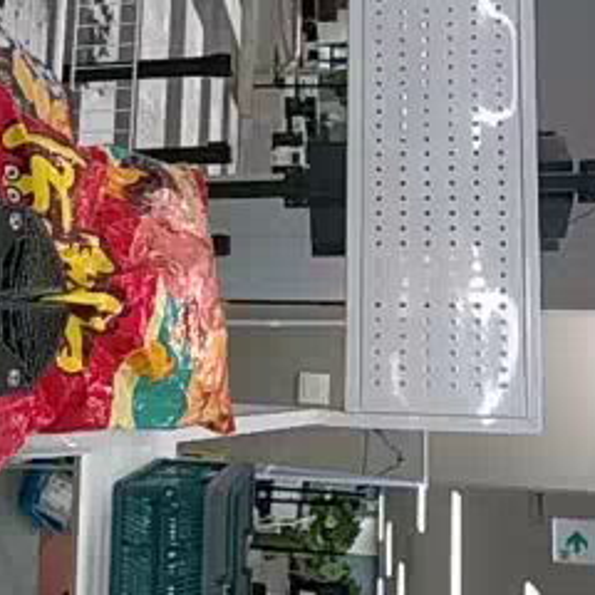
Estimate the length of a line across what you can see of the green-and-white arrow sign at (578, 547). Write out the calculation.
Physical size ≈ 22.9 cm
Edge pixels: (578, 519), (578, 564)
Size in the image = 564 - 519 = 45 px
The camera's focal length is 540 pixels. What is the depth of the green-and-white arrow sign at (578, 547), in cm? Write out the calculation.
Depth = focal length * physical size / size in the image = 540 * 22.9 / 45 = 274.8 cm
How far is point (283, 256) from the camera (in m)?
2.057
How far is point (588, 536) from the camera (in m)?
2.796
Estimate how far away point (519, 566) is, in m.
2.868
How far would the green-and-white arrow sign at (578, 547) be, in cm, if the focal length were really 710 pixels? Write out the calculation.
Depth = focal length * physical size / size in the image = 710 * 22.9 / 45 = 361.3 cm
